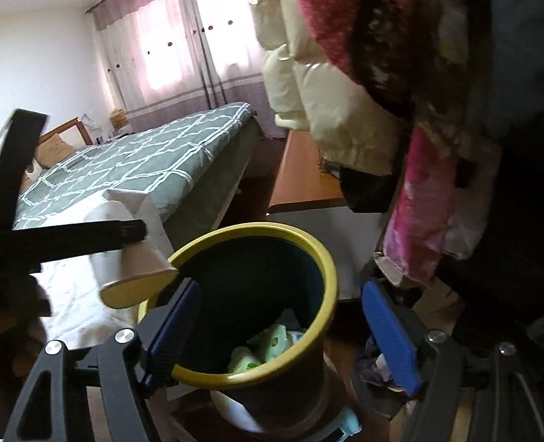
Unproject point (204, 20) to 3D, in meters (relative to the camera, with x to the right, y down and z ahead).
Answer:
(-0.777, -2.229, 2.288)

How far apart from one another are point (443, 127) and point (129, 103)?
3709mm

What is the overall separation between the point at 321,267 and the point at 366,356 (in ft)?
1.89

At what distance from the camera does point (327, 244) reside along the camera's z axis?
2.274 ft

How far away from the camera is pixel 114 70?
2.66 meters

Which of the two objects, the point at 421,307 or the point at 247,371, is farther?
the point at 421,307

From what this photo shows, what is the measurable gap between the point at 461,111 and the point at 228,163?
148.1 cm

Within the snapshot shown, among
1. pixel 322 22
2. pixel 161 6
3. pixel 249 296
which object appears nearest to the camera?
pixel 322 22

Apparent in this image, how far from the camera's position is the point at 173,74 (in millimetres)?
2686

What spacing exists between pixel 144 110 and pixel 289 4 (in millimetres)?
3407

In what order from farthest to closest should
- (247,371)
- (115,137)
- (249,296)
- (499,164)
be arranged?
(115,137), (249,296), (247,371), (499,164)

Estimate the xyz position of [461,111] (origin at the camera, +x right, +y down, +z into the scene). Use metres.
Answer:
(0.125, -0.072, 0.132)

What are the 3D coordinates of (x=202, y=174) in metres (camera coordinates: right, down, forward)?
(-0.325, -0.215, 1.201)

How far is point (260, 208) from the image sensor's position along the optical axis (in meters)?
1.90

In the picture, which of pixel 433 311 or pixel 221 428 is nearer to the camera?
pixel 433 311

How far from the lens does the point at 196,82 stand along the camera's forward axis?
2711 mm

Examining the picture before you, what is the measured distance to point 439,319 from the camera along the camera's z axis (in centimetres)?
29.3

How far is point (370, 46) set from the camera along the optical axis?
6.21 inches

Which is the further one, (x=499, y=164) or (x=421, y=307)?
(x=421, y=307)

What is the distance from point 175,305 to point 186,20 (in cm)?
329.2

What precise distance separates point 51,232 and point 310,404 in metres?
0.44

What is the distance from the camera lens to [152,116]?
2.96 m

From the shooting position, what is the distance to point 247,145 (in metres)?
1.87
